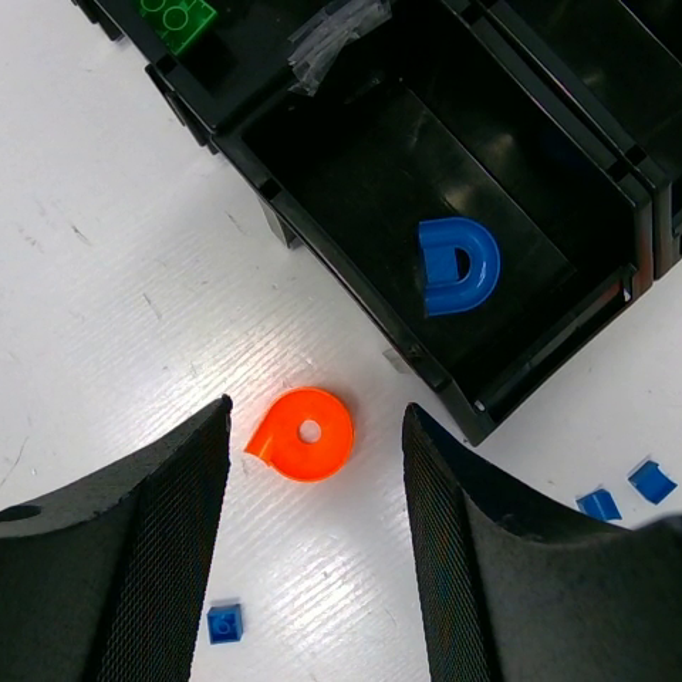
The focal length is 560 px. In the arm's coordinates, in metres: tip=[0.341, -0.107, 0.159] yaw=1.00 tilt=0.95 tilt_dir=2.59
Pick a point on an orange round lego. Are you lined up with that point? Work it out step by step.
Orange round lego: pixel (301, 455)
Spot straight below the gripper: (334, 398)
Offset right in the picture: about -0.017 m
Offset up in the picture: about -0.030 m
Picture right, in the arm's axes = (cos(yaw), sin(yaw)) = (cos(1.00), sin(1.00)) = (0.540, 0.841)
Picture up, in the arm's axes = (-sin(yaw), cos(yaw)) = (-0.841, 0.540)
Move = offset right * picture right + offset up * picture up = -0.017 * (0.540, 0.841) + (-0.030) * (-0.841, 0.540) = (0.016, -0.030) m
Goal = tip + move = (0.341, -0.107) + (0.016, -0.030) = (0.357, -0.137) m
Length of the move = sqrt(0.016^2 + (-0.030)^2) = 0.034 m
Lined up (within 0.02 m)? 0.034 >= 0.02, so no
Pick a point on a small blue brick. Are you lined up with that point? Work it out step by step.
Small blue brick: pixel (598, 503)
Spot straight below the gripper: (334, 398)
Offset right in the picture: about 0.139 m
Offset up in the picture: about -0.054 m
Picture right, in the arm's axes = (cos(yaw), sin(yaw)) = (cos(1.00), sin(1.00)) = (0.540, 0.841)
Picture up, in the arm's axes = (-sin(yaw), cos(yaw)) = (-0.841, 0.540)
Move = offset right * picture right + offset up * picture up = 0.139 * (0.540, 0.841) + (-0.054) * (-0.841, 0.540) = (0.120, 0.088) m
Goal = tip + move = (0.341, -0.107) + (0.120, 0.088) = (0.461, -0.019) m
Length of the move = sqrt(0.120^2 + 0.088^2) = 0.149 m
Lined up (within 0.02 m)? 0.149 >= 0.02, so no
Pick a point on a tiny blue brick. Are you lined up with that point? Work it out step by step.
Tiny blue brick: pixel (226, 624)
Spot straight below the gripper: (334, 398)
Offset right in the picture: about -0.056 m
Offset up in the picture: about -0.120 m
Picture right, in the arm's axes = (cos(yaw), sin(yaw)) = (cos(1.00), sin(1.00)) = (0.540, 0.841)
Picture up, in the arm's axes = (-sin(yaw), cos(yaw)) = (-0.841, 0.540)
Move = offset right * picture right + offset up * picture up = -0.056 * (0.540, 0.841) + (-0.120) * (-0.841, 0.540) = (0.071, -0.112) m
Goal = tip + move = (0.341, -0.107) + (0.071, -0.112) = (0.412, -0.219) m
Length of the move = sqrt(0.071^2 + (-0.112)^2) = 0.133 m
Lined up (within 0.02 m)? 0.133 >= 0.02, so no
